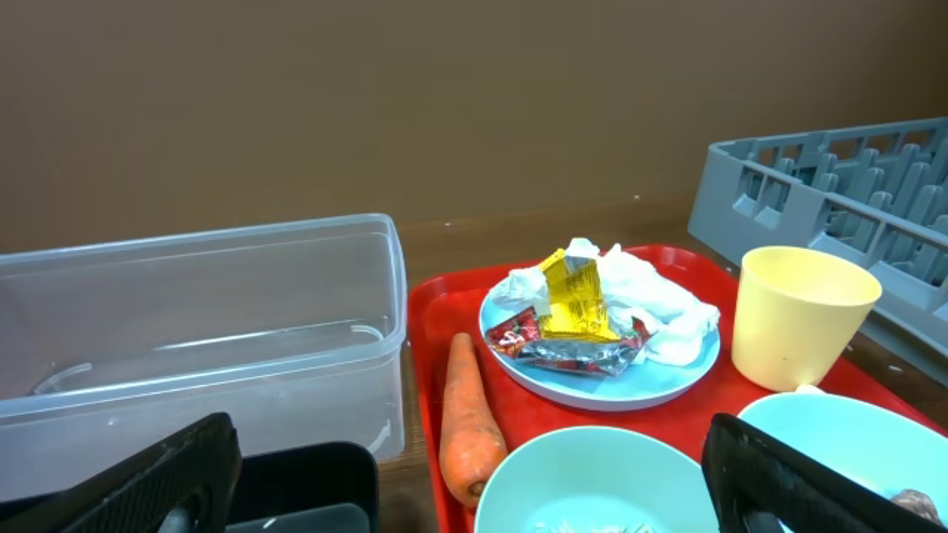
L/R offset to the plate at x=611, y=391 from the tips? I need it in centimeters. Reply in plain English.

Approximately 9.3 cm right.

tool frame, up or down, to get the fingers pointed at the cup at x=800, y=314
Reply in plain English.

To aim directly at the cup at x=800, y=314, the end effector must shift, in its own frame, down.

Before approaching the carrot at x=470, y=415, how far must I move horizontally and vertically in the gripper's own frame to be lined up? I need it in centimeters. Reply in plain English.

Move the gripper 0.2 cm left and 12.8 cm down.

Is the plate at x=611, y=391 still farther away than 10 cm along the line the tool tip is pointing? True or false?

true

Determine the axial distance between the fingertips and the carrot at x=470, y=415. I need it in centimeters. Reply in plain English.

That'd be 14.3 cm.

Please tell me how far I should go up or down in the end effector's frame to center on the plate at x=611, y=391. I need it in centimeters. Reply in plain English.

The up/down move of the end effector in its own frame that lines it up with the plate at x=611, y=391 is 14.7 cm down.

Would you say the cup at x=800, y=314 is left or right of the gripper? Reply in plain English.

Hmm, right.

